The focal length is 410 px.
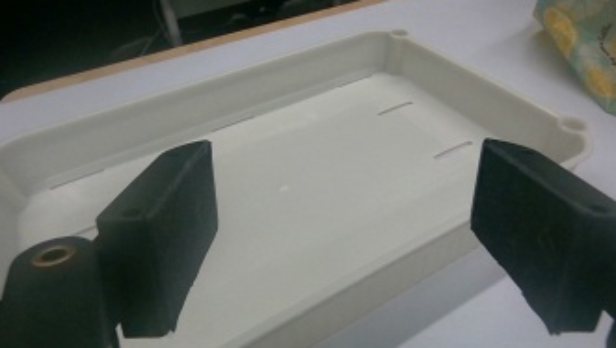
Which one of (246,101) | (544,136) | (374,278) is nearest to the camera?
(374,278)

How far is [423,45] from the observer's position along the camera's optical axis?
327mm

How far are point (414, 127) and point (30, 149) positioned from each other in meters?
0.26

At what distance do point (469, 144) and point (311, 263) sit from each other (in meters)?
0.15

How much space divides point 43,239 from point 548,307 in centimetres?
26.0

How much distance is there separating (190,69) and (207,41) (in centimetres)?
9.1

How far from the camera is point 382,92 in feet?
1.12

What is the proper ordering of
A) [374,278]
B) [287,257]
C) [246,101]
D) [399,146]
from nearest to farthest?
1. [374,278]
2. [287,257]
3. [399,146]
4. [246,101]

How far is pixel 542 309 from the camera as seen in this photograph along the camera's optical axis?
0.08 metres

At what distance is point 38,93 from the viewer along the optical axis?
0.38m

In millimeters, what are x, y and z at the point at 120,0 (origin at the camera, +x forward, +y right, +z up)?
(1732, -794, 733)

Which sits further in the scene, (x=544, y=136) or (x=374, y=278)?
(x=544, y=136)

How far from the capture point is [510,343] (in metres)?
0.18

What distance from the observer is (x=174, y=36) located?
1.65 m

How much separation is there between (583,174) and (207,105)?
0.874 ft

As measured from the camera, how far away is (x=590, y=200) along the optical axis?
73 mm

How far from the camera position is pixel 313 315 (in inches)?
6.64

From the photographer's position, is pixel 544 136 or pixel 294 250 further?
pixel 544 136

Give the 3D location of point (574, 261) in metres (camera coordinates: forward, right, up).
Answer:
(0.072, 0.049, -0.016)

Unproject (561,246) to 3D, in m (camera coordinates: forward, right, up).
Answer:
(0.075, 0.048, -0.014)

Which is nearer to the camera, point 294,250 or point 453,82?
point 294,250

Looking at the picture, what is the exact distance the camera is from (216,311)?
0.20 m

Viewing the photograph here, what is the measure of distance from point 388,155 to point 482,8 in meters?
0.32
